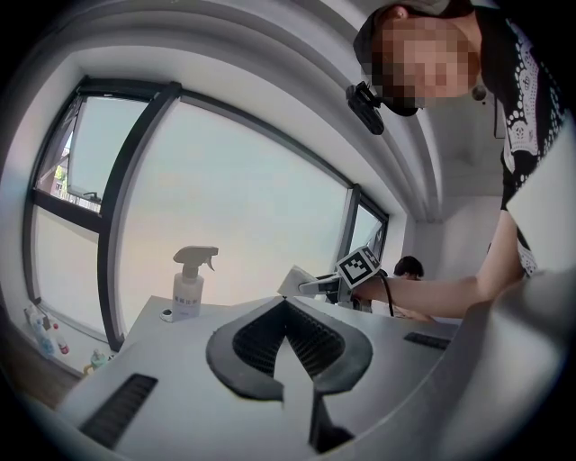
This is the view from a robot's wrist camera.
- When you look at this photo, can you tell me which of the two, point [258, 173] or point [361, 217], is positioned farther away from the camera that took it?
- Point [361, 217]
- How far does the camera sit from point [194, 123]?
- 23.9 in
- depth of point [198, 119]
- 24.1 in
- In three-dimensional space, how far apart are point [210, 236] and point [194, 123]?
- 27.9 in
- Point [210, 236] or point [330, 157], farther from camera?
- Point [330, 157]
